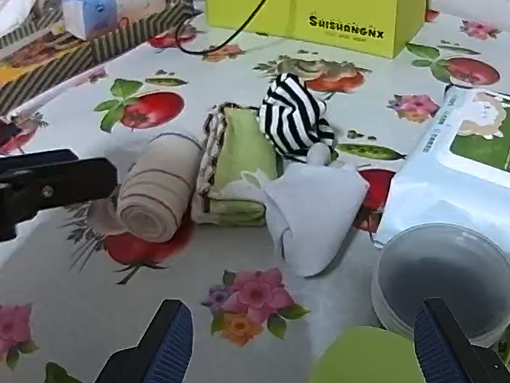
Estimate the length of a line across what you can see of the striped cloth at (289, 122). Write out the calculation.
True size ≈ 4.6 cm
Edge pixels: (268, 139), (319, 100)
Size in the image = √((319 - 268)² + (139 - 100)²) = 64 px
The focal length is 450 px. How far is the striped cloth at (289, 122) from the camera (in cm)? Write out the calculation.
Depth = focal length · true size / size in the image = 450 · 4.6 / 64 = 32.3 cm
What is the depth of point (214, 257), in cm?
28.5
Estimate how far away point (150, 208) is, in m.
0.267
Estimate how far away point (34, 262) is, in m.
0.281
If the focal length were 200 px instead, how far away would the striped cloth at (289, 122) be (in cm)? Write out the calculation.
Depth = focal length · true size / size in the image = 200 · 4.6 / 64 = 14.4 cm
